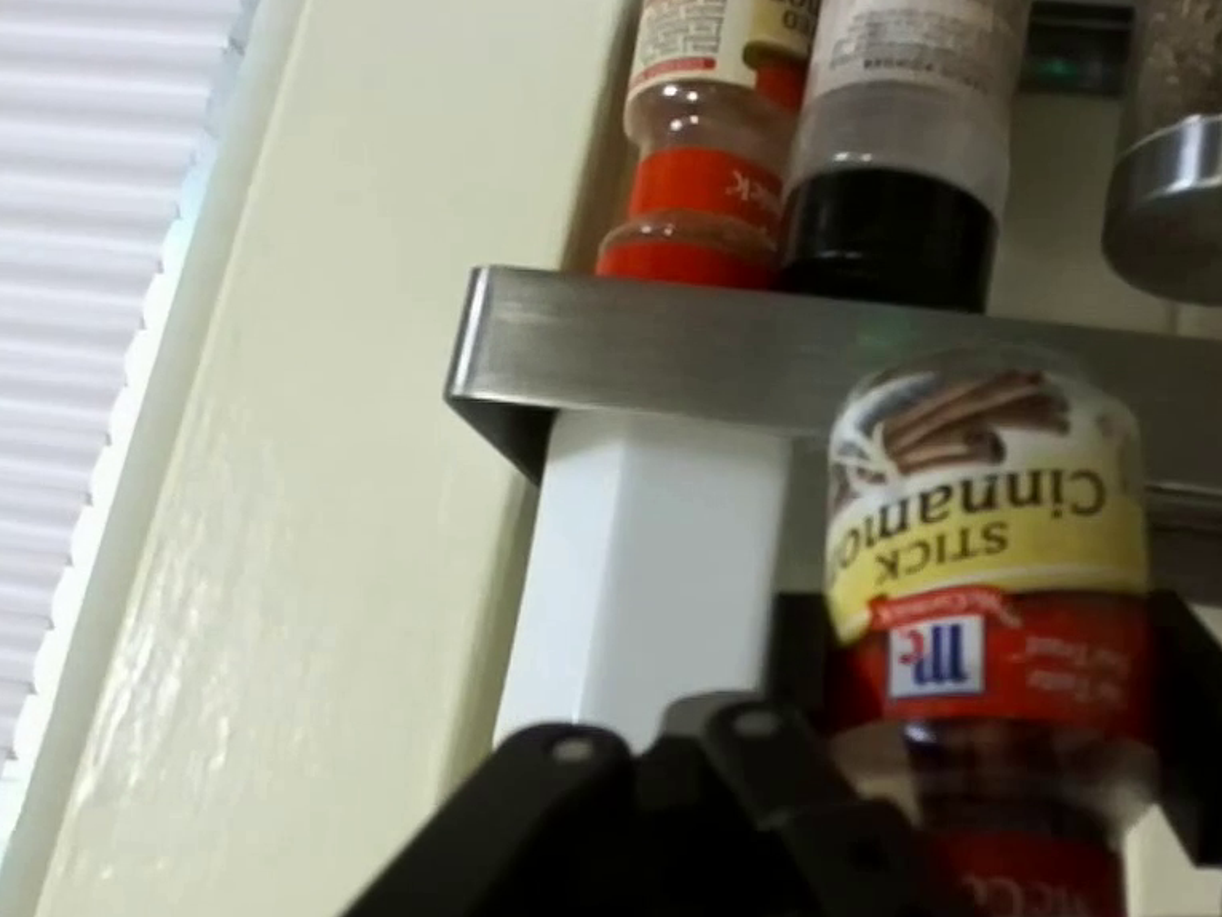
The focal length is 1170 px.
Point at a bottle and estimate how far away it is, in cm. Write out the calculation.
Pixel: (896, 171)
Edges: (802, 113), (1008, 139)
Size in pixels = sqrt((1008 - 802)**2 + (139 - 113)**2) = 208 px
Physical size ~ 4.0 cm
Depth = focal length * physical size / size in pixels = 1170 * 4.0 / 208 = 22.5 cm
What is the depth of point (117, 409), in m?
0.385
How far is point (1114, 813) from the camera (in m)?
0.143
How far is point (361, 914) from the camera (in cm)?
9.4
